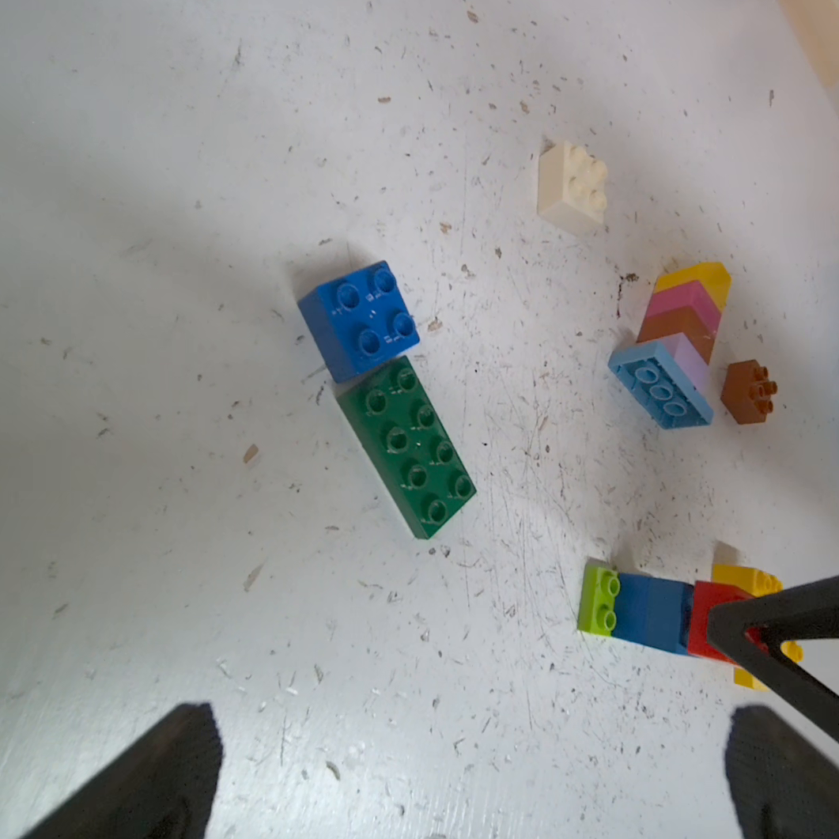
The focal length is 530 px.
Question: If a visual-servo error is the blue square brick at <652, 606>'s pixel position minus the green brick at <389, 409>'s, does the x part of that error point right or left?
Answer: right

Question: From the camera's view, is it untrue that the blue square brick at <652, 606> is not to the left of the green brick at <389, 409>?
Answer: no

